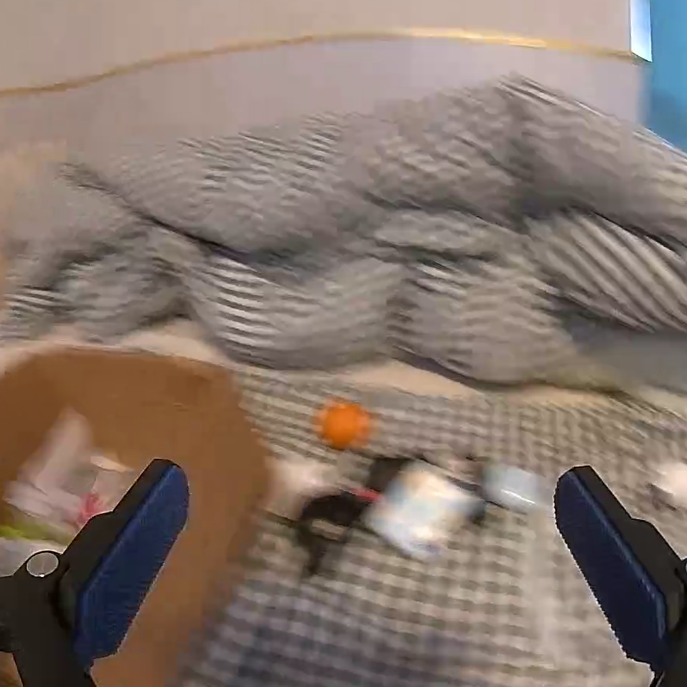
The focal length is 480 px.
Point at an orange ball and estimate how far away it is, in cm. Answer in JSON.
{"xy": [344, 425], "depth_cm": 49.6}
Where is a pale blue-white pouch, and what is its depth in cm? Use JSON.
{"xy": [421, 513], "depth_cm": 36.9}
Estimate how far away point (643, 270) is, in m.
0.41
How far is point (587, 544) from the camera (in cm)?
8.8
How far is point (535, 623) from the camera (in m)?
0.29
